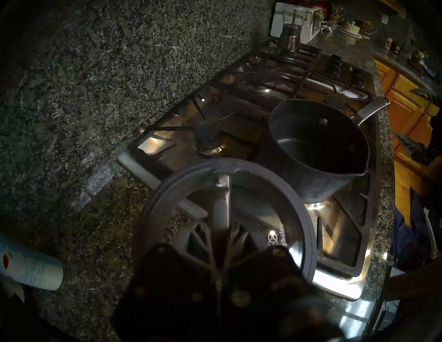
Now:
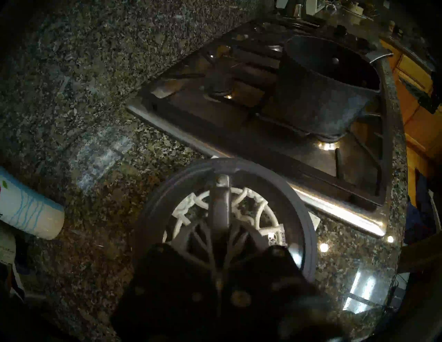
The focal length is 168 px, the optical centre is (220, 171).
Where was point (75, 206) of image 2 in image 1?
[72, 263]
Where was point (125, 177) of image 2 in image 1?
[116, 239]
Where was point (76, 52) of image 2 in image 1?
[63, 109]
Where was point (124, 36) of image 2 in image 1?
[112, 88]
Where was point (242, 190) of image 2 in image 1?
hidden
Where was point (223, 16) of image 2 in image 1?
[216, 53]
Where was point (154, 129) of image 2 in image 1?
[144, 186]
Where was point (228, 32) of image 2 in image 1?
[220, 73]
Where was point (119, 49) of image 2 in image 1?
[108, 101]
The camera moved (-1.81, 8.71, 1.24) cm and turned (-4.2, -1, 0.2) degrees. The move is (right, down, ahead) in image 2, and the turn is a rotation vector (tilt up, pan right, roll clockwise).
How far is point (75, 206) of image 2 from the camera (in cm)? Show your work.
Match in image 1: (72, 263)
Lens distortion: too large to triangulate
Depth by eye ≈ 24.2 cm
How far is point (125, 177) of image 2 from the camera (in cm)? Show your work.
Match in image 1: (116, 239)
Lens distortion: too large to triangulate
Depth by eye ≈ 26.5 cm
